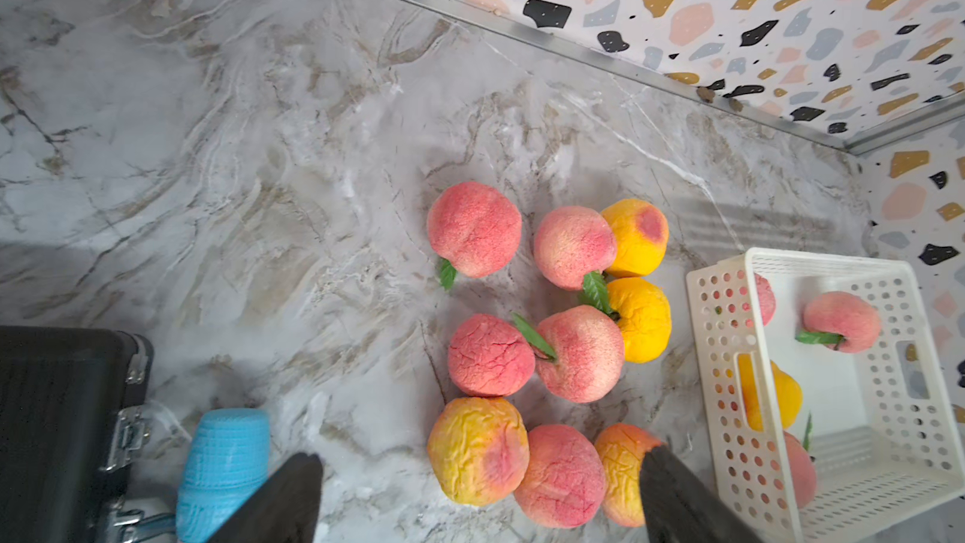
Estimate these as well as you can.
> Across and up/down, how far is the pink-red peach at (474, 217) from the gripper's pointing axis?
5 mm left, then 34 mm down
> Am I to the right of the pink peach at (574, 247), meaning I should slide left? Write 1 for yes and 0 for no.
0
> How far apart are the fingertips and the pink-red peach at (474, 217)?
216 mm
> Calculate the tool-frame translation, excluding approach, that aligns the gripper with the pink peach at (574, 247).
77 mm right, then 67 mm down
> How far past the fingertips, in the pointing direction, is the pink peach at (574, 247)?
232 mm
